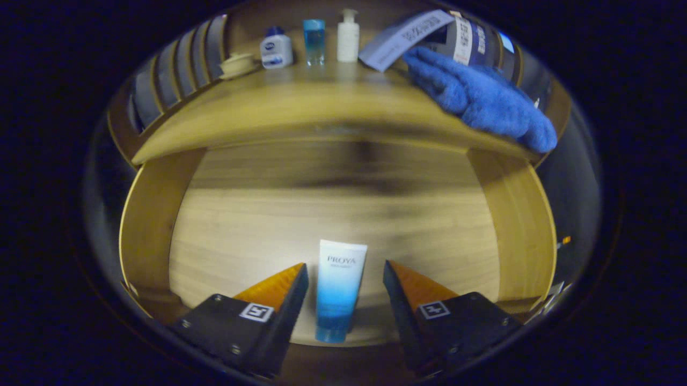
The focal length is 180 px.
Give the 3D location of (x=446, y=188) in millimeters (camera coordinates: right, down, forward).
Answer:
(150, -20, 235)

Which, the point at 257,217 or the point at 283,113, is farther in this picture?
the point at 257,217

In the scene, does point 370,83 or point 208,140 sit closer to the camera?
point 208,140

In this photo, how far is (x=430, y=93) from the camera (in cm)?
12.1

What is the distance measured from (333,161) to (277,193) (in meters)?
0.091

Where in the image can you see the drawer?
(150, 224)

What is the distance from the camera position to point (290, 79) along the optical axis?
0.177 metres

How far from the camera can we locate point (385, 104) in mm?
133

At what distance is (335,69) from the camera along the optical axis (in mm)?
212

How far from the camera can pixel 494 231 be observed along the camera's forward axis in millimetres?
201

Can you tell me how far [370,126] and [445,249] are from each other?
0.611 ft

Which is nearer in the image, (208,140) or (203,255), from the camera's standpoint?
(208,140)

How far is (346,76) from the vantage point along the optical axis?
181 millimetres

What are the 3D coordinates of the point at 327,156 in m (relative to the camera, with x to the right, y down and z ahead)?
(-0.028, -0.071, 0.244)

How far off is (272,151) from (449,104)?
24.0 centimetres

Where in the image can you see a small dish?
(236, 64)

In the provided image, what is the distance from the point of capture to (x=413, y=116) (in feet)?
0.408

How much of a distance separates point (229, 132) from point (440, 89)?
7.09 inches

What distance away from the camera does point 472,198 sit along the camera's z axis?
9.04 inches

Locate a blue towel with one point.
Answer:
(483,99)
